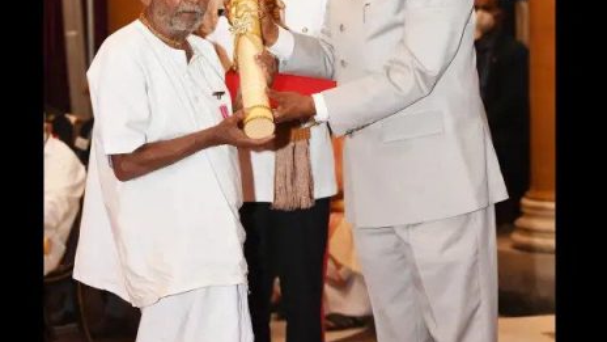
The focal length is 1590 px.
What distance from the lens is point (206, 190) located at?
4.61 metres

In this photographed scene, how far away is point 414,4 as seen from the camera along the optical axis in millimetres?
4784

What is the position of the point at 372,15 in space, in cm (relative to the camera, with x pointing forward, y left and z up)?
(484, -21, 47)

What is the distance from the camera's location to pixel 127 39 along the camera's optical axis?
15.1 feet

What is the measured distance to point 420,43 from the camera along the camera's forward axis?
4749 millimetres

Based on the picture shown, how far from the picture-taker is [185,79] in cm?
463

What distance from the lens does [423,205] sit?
4817 millimetres

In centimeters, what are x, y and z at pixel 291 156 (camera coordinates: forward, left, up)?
(505, 4, 5)

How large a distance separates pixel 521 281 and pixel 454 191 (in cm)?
46

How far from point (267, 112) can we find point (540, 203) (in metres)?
1.03

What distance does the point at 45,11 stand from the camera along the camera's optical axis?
5.05 meters

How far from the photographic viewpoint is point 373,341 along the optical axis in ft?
16.9

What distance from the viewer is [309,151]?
507cm

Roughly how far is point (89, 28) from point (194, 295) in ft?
3.49

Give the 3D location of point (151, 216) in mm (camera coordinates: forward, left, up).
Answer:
(4588, 439, -132)

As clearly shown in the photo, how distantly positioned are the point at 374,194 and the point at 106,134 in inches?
34.3

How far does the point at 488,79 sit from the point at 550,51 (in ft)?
0.73

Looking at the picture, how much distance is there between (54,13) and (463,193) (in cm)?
143
